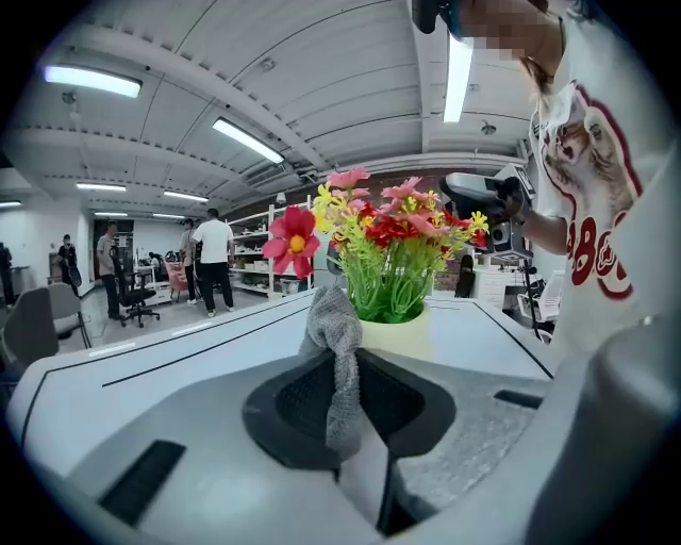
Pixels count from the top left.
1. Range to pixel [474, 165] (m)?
2.07 m.
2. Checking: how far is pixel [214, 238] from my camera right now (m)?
2.02 m.
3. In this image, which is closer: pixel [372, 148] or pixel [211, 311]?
Pixel [211, 311].
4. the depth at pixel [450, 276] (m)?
2.56 m.
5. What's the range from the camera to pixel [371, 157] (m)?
2.83 m.
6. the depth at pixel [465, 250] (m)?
2.42 m.
